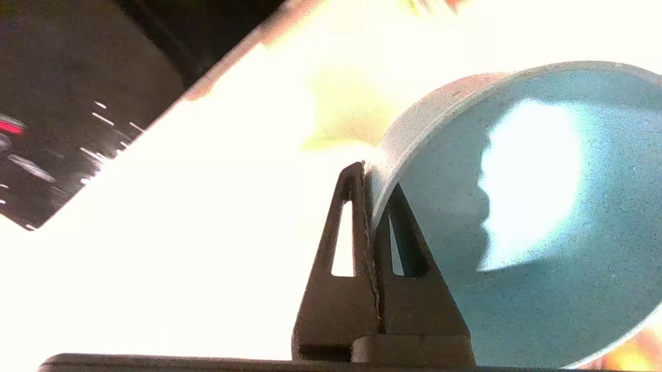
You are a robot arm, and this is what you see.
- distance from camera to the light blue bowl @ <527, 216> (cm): 15.5
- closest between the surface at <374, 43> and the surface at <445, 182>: surface at <445, 182>
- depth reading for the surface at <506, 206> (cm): 15.7
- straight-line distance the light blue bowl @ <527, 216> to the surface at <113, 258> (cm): 32.6
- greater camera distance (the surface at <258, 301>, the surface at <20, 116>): surface at <258, 301>
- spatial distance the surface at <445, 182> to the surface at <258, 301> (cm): 28.0
